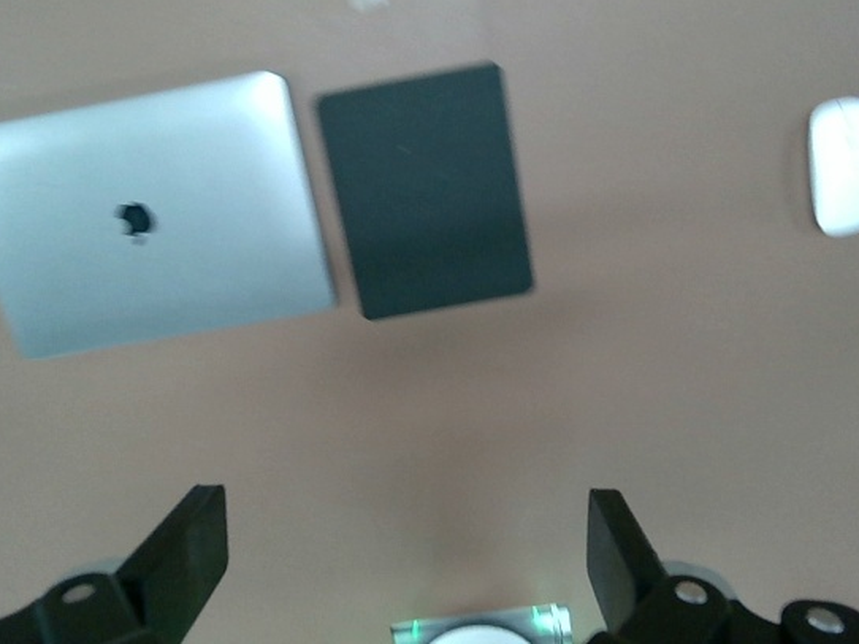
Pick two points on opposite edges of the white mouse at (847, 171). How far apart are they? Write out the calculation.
True size ≈ 12.1 cm
Endpoints: (847, 97), (847, 235)
Size in the image = 235 - 97 = 138 px
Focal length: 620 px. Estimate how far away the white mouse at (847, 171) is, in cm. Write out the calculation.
Distance = focal length · true size / size in the image = 620 · 12.1 / 138 = 54.4 cm
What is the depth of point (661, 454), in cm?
62.0
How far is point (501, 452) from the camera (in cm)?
61.8
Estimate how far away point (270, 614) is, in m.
0.67
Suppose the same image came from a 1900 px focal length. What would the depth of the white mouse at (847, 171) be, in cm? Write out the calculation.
Distance = focal length · true size / size in the image = 1900 · 12.1 / 138 = 166.6 cm
